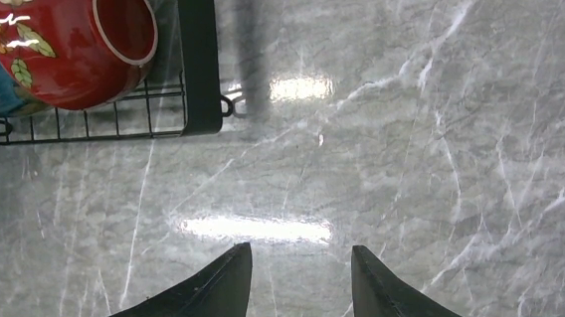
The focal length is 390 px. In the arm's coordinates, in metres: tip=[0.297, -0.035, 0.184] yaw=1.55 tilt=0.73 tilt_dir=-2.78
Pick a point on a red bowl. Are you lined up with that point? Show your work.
Red bowl: pixel (72, 32)
Going straight down, the gripper lands at: (378, 184)
Offset right in the image: about -0.177 m
Offset up in the image: about 0.105 m
Image right, in the arm's axes = (cos(yaw), sin(yaw)) = (cos(1.55), sin(1.55)) = (0.021, 1.000)
Image up, in the arm's axes = (-sin(yaw), cos(yaw)) = (-1.000, 0.021)
Move = offset right * image right + offset up * image up = -0.177 * (0.021, 1.000) + 0.105 * (-1.000, 0.021) = (-0.109, -0.175) m
New position = tip + move = (0.297, -0.035) + (-0.109, -0.175) = (0.188, -0.210) m
Distance to move = sqrt((-0.109)^2 + (-0.175)^2) = 0.206 m
Lined up (within 0.02 m)? 0.206 >= 0.02, so no
